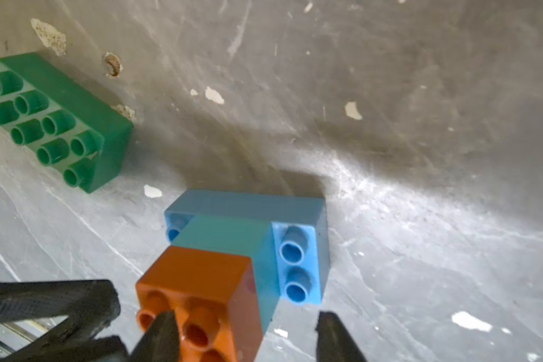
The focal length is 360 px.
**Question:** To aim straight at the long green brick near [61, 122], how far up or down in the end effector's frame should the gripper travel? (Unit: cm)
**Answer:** Around 2.0 cm up, I think.

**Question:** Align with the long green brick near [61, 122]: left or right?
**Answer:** Going by the photo, left.

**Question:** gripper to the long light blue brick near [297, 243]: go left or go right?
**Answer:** Confirmed: right.

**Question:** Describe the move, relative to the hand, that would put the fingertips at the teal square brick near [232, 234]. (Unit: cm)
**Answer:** Shift 0.3 cm to the left, 0.0 cm up and 3.5 cm forward.

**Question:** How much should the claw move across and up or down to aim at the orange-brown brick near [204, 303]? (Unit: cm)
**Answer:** Go 1.0 cm to the left and 0.1 cm up.

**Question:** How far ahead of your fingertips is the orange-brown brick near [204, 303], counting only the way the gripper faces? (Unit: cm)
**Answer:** Roughly 0.7 cm.

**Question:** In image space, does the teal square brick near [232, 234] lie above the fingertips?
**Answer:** Yes.

